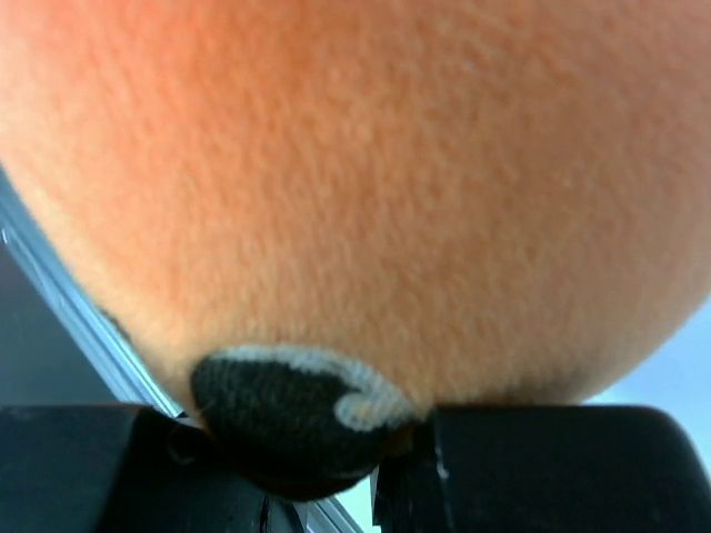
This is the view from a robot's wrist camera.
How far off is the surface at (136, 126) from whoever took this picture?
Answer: 0.050 metres.
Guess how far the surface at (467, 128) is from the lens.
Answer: 0.050 metres.
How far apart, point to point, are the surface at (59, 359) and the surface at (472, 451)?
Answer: 0.511 metres.
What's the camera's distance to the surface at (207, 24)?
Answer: 0.046 metres.
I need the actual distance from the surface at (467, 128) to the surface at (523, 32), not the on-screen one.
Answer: 0.011 metres.
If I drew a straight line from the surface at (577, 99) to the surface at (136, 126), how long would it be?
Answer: 0.051 metres.
